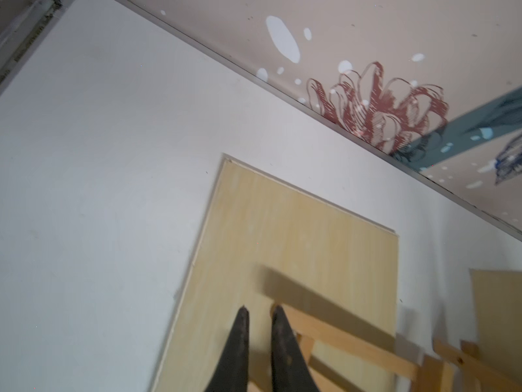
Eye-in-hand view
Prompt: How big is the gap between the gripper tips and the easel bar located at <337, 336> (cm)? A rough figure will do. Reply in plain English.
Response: The gap from the gripper tips to the easel bar located at <337, 336> is around 18 centimeters.

